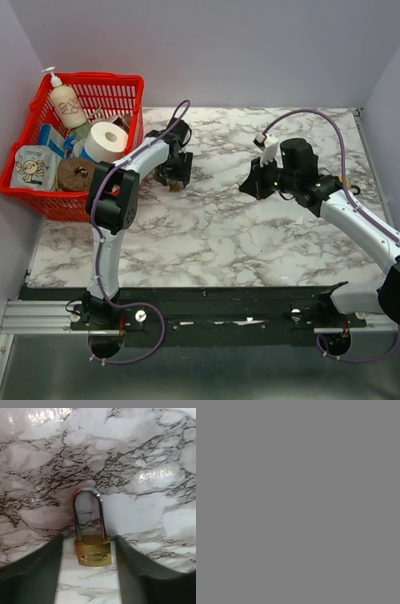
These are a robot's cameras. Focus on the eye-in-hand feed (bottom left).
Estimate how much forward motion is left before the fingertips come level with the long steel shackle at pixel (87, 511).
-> 1.0 cm
